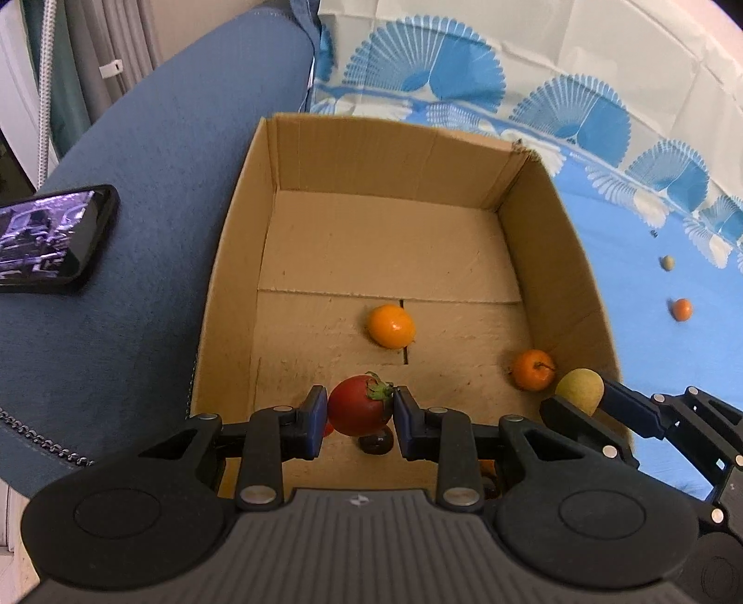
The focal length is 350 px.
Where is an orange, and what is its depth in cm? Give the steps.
Position in the image: (390, 325)
Endpoints: (373, 309), (408, 344)
Span in the image = sqrt((408 - 373)^2 + (344 - 309)^2) = 49 px
Real span ≈ 4.2 cm
Depth = focal length * real span / span in the image = 350 * 4.2 / 49 = 30.0 cm
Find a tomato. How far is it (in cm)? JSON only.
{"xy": [532, 370], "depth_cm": 27.1}
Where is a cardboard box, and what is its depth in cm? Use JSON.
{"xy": [349, 217], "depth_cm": 36.1}
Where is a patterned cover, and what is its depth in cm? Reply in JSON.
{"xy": [617, 91], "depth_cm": 40.3}
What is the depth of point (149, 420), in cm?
18.7
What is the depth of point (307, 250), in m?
0.34
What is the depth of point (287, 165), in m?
0.33
